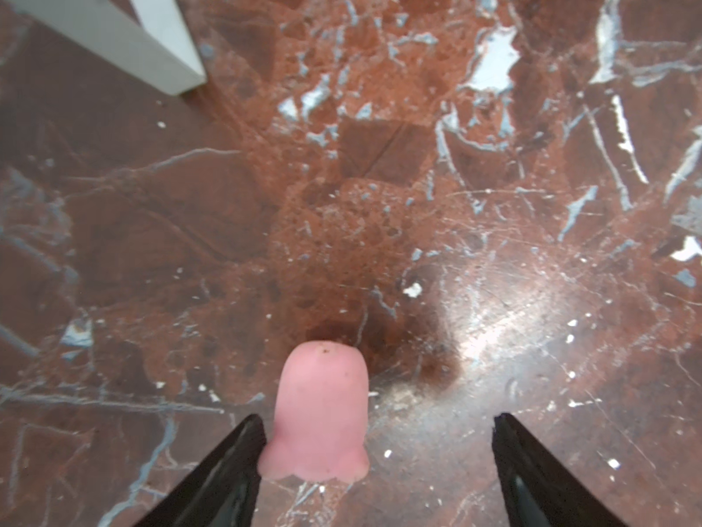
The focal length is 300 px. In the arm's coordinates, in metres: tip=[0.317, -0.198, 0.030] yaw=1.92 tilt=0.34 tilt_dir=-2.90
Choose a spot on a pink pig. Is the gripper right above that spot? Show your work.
Pink pig: at (318, 411)
Spot straight below the gripper: (375, 392)
Error right in the image ≈ -0.018 m
Error up in the image ≈ 0.008 m (measured parallel to the ground, though from here the point appears below the landing spot)
Image right, in the arm's axes = (cos(yaw), sin(yaw)) = (cos(1.92), sin(1.92)) = (-0.342, 0.940)
Image up, in the arm's axes = (-sin(yaw), cos(yaw)) = (-0.940, -0.342)
Move = error right * image right + error up * image up = -0.018 * (-0.342, 0.940) + 0.008 * (-0.940, -0.342) = (-0.001, -0.020) m
New position = tip + move = (0.317, -0.198) + (-0.001, -0.020) = (0.316, -0.218) m
Length of the move = sqrt((-0.001)^2 + (-0.020)^2) = 0.02002 m
Lined up (within 0.02 m)? 0.02002 >= 0.02, so no
